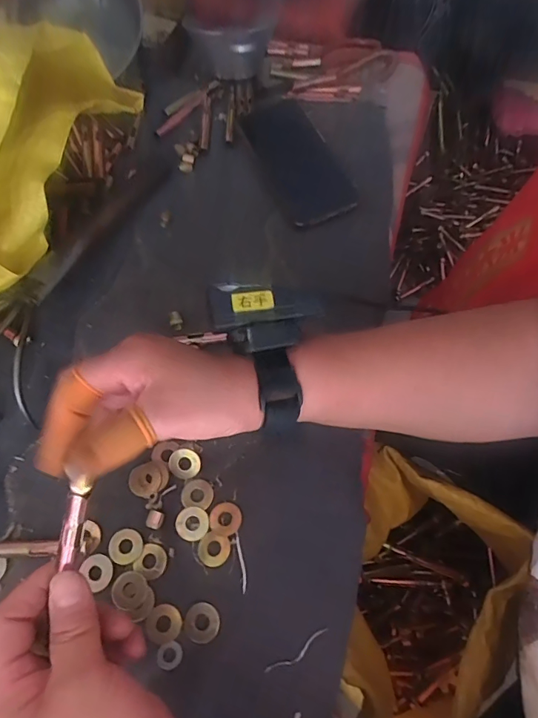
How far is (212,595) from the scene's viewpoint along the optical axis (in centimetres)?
29.0

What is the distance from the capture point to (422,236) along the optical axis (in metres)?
0.972

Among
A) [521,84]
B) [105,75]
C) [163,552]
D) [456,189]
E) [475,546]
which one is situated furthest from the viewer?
[456,189]

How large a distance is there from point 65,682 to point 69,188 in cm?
43.3

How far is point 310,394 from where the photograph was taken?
256 millimetres

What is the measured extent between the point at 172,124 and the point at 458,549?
0.612 metres

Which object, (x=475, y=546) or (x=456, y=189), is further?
(x=456, y=189)

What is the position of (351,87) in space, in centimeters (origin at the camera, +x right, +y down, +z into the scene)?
(10.1, -32.7, 53.8)

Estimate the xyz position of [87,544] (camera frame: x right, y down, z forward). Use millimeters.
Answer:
(-132, 135, 303)

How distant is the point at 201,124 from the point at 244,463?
0.385 meters

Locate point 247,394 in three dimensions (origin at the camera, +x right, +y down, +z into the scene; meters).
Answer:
(-0.012, 0.021, 0.243)

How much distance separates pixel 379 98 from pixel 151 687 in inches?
24.38

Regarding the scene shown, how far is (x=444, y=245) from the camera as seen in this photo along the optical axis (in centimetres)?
94.0

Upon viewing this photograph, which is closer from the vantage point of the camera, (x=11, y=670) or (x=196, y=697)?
(x=11, y=670)

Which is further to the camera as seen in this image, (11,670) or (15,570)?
(15,570)

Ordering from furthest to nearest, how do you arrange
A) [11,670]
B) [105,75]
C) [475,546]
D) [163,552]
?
[475,546]
[105,75]
[163,552]
[11,670]

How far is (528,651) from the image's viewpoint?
0.874 feet

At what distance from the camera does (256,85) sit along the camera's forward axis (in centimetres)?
52.8

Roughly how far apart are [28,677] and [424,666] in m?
0.505

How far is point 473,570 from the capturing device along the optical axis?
52.2 cm

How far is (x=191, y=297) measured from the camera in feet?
1.291

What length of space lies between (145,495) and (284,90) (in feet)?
1.611

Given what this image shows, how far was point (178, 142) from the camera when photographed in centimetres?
48.8
